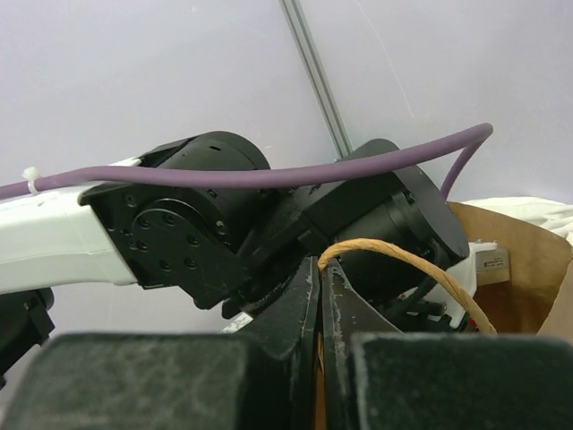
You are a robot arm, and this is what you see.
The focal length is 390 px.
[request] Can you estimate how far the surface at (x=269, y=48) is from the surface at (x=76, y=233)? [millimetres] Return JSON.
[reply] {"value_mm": 761}
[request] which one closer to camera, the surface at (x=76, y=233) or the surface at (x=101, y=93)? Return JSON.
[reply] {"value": "surface at (x=76, y=233)"}
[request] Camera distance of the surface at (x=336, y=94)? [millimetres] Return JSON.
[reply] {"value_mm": 925}
